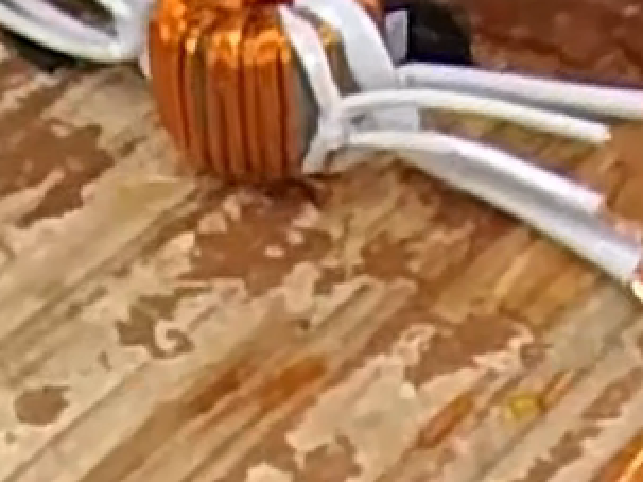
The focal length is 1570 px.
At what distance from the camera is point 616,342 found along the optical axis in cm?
51.4

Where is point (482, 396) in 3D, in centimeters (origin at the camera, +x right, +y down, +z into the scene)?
(5.2, 5.0, 50.4)

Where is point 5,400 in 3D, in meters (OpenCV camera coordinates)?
(-0.105, 0.053, 0.522)

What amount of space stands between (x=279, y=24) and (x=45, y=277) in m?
0.124

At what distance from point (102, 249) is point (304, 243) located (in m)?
0.074

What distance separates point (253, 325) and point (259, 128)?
7.0cm

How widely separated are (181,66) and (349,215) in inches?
3.16

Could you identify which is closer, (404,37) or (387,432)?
(387,432)

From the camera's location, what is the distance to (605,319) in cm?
52.1

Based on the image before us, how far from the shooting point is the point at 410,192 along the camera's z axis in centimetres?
57.3

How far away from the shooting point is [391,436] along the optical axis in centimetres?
49.4

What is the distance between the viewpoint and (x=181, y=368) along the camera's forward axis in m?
0.525

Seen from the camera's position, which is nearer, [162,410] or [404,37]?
[162,410]

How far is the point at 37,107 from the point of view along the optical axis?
0.630m

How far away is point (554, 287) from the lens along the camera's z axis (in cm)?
53.3

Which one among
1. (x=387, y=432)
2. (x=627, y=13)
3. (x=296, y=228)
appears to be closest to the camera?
(x=387, y=432)

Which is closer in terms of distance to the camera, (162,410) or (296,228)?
(162,410)

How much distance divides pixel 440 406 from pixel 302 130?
0.368 feet

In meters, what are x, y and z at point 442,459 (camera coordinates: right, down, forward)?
(0.038, 0.068, 0.486)

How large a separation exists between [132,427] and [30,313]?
0.224 ft

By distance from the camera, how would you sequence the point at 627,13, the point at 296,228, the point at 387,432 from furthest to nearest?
1. the point at 627,13
2. the point at 296,228
3. the point at 387,432

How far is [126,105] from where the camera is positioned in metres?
0.624

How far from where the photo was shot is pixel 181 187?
1.930 feet
